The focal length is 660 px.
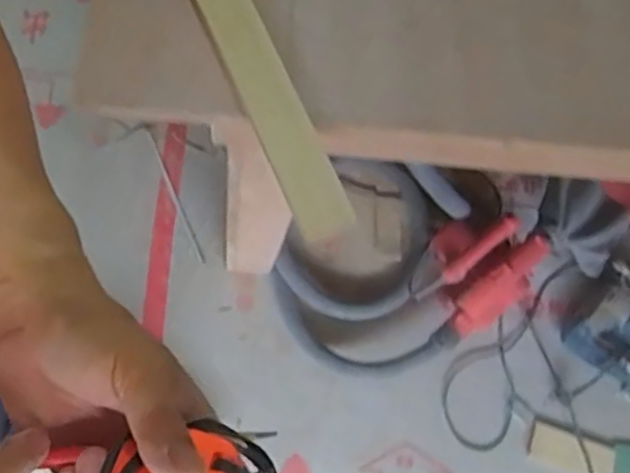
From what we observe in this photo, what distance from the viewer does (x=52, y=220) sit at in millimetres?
327

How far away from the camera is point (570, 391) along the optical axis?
1333 mm

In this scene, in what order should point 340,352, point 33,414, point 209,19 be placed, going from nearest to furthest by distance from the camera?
1. point 33,414
2. point 209,19
3. point 340,352

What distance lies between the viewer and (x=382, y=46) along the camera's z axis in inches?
26.32

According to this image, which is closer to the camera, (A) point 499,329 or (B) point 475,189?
(A) point 499,329

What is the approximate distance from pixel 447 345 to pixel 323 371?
0.807 ft

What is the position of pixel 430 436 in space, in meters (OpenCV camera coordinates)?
(0.224, 0.389, 1.289)

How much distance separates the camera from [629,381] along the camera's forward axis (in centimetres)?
134.9

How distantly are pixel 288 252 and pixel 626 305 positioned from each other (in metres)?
0.70

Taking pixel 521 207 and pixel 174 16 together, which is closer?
pixel 174 16

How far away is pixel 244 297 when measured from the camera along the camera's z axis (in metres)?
1.36

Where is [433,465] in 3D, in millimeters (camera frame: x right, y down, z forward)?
(226, 441, 1274)

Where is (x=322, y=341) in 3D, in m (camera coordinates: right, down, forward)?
(0.014, 0.208, 1.302)

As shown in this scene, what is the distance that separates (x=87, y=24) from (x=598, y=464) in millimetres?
1199

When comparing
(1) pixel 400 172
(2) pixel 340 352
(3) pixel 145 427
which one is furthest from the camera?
(1) pixel 400 172

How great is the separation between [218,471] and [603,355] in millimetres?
1258

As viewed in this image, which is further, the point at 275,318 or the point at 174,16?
the point at 275,318

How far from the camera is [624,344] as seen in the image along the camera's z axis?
4.495 ft

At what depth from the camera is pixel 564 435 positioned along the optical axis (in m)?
1.31

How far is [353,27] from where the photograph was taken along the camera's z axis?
666mm

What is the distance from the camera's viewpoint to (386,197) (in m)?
1.46

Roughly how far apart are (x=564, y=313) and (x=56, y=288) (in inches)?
50.75

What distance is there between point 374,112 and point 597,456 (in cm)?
98.4
